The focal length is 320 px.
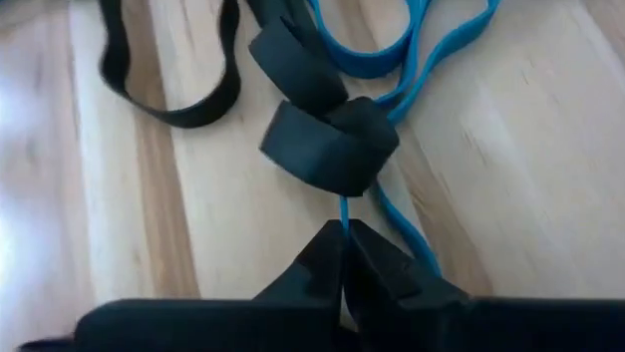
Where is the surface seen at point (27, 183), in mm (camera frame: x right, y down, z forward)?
(-131, 4, 149)

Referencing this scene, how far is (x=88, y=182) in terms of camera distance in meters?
0.14

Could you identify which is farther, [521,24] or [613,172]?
[521,24]

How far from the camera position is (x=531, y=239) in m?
0.11

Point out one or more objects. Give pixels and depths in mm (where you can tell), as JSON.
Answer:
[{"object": "thin blue band", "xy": [397, 213]}, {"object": "black band", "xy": [330, 147]}, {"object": "worktop", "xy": [514, 147], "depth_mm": 121}]

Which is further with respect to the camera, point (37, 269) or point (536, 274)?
point (37, 269)

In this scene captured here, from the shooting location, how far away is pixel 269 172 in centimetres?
13.3

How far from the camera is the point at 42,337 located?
5.04 inches

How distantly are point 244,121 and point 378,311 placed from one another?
9.9 centimetres

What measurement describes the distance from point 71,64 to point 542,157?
21.8 centimetres

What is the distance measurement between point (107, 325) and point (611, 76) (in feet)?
0.56

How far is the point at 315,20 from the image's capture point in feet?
0.48

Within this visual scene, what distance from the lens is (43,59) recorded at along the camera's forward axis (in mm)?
167

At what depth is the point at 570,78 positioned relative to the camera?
0.408 ft

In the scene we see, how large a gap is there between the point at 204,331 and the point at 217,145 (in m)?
0.11

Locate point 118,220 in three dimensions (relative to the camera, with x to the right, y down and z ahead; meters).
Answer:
(-0.082, 0.019, 0.137)

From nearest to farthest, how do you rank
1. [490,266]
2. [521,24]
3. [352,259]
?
[352,259] → [490,266] → [521,24]

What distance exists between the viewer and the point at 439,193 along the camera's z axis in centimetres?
12.0
